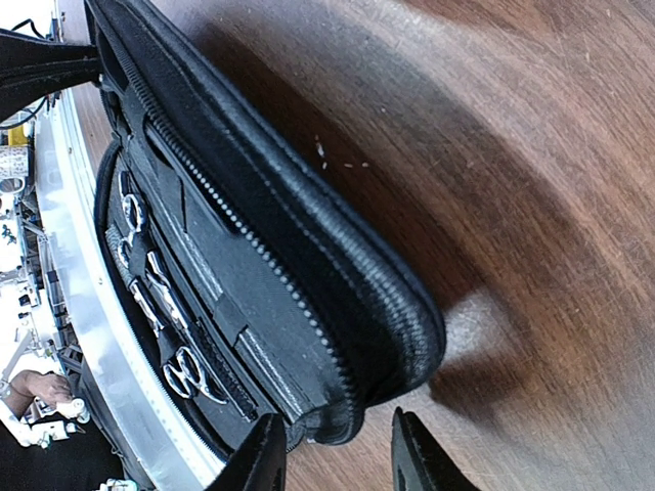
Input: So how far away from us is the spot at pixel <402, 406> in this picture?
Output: That's 4.3in.
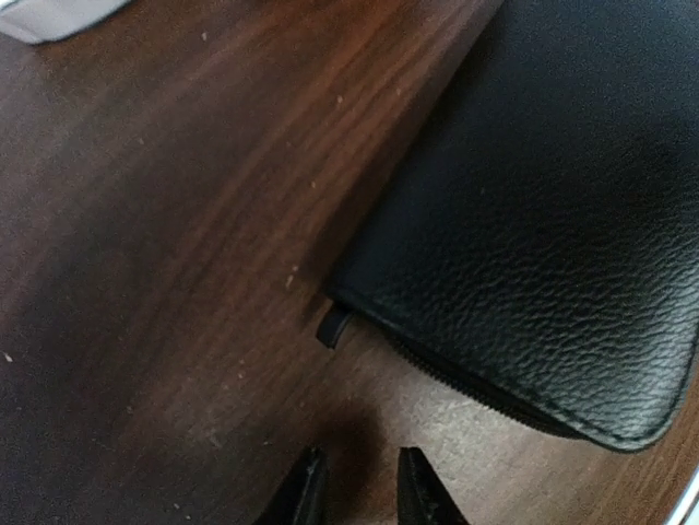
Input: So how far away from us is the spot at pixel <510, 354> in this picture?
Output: That's 3.1in.
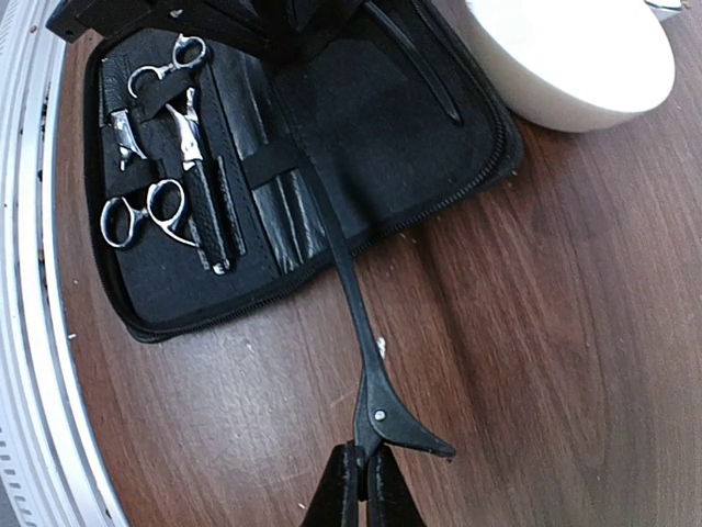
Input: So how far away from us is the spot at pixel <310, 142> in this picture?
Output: That's 6.8in.
